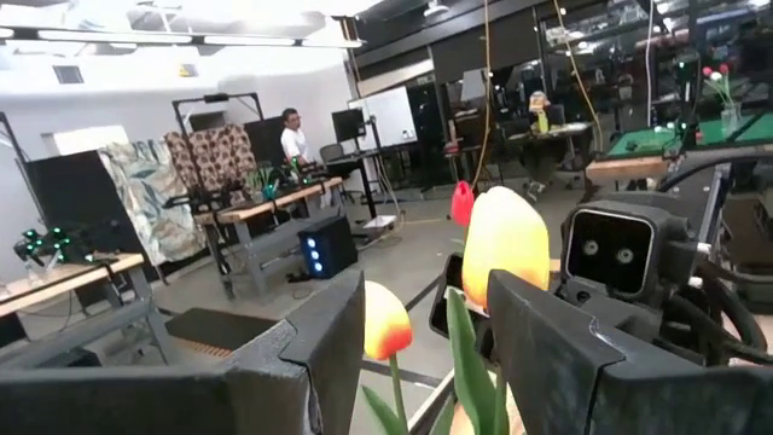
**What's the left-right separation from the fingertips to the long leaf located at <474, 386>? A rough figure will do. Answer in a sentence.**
Compared with the fingertips, the long leaf located at <474, 386> sits off to the side by 3 centimeters to the right.

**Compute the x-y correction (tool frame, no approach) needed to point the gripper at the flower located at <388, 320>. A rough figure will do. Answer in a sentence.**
The sideways and vertical offset from the gripper's axis to the flower located at <388, 320> is 1 centimeter to the left and 8 centimeters down.

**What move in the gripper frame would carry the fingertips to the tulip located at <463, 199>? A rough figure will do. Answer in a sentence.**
Shift 7 centimeters to the right, 8 centimeters down and 34 centimeters forward.

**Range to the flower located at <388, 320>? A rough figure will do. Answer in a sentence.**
The range from the camera to the flower located at <388, 320> is 23 centimeters.

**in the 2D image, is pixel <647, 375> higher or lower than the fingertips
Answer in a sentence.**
In the 2D image, pixel <647, 375> appears lower than the fingertips.

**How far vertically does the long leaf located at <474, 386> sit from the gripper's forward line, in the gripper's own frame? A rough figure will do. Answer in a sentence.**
In the gripper frame, the vertical correction needed to align with the long leaf located at <474, 386> is 7 centimeters down.

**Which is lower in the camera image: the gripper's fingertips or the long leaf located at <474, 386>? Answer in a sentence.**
The long leaf located at <474, 386> is lower in the camera image.

